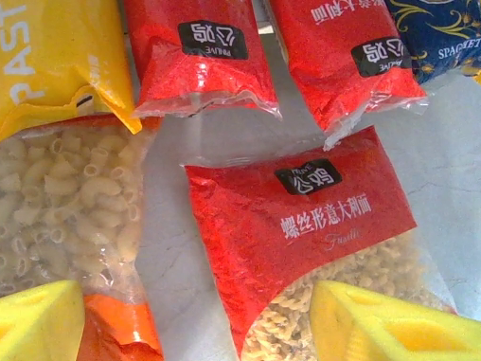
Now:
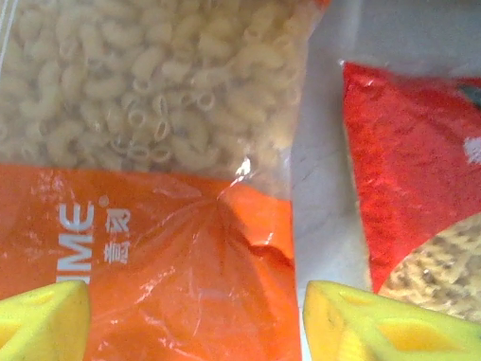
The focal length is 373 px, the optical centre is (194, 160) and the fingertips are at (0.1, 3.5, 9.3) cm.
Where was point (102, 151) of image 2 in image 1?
out of view
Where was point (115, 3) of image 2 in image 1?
out of view
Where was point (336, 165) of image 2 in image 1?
[196, 249]
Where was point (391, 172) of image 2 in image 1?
[230, 256]
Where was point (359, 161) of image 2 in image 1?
[208, 247]
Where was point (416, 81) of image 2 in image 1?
[240, 175]
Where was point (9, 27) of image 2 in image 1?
out of view
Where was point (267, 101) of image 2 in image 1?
[113, 223]
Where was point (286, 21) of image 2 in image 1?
[121, 151]
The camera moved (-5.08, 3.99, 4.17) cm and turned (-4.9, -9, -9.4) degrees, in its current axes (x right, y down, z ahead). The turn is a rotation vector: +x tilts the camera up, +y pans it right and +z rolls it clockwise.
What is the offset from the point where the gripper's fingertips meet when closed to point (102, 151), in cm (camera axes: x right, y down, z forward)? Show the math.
In image 1: out of view, so can't triangulate
Estimated depth ≈ 17.1 cm
Right of the camera = (x - centre x) · depth / focal length = (102 - 194) · 17.1 / 373 = -4.2 cm
Down from the camera = (y - centre y) · depth / focal length = (151 - 160) · 17.1 / 373 = -0.4 cm
From the fingertips = (right, down, depth) - fingertips = (-4.2, -0.4, 17.1) - (0.1, 3.5, 9.3) = (-4.3, -3.9, 7.8) cm
Is that point where the fingertips would close? no
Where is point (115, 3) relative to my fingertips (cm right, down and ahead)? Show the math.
In image 1: out of view, so can't triangulate
Estimated depth ≈ 17.7 cm
Right of the camera = (x - centre x) · depth / focal length = (115 - 194) · 17.7 / 373 = -3.7 cm
Down from the camera = (y - centre y) · depth / focal length = (3 - 160) · 17.7 / 373 = -7.5 cm
From the fingertips = (right, down, depth) - fingertips = (-3.7, -7.5, 17.7) - (0.1, 3.5, 9.3) = (-3.8, -11.0, 8.4) cm
Is that point where the fingertips would close? no
